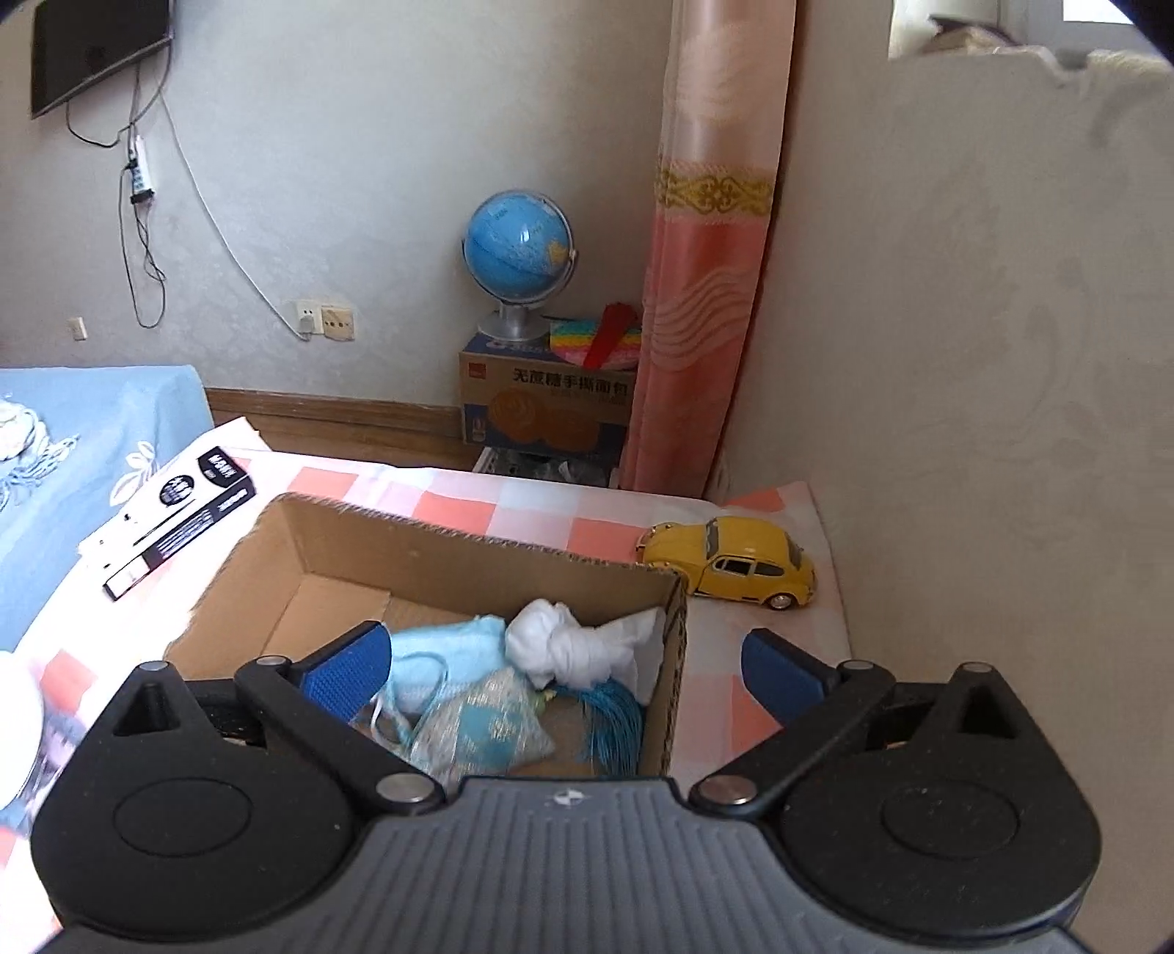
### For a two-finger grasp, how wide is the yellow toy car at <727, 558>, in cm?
5.1

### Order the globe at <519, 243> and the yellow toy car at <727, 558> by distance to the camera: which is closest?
yellow toy car

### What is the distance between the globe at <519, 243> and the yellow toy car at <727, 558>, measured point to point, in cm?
74.5

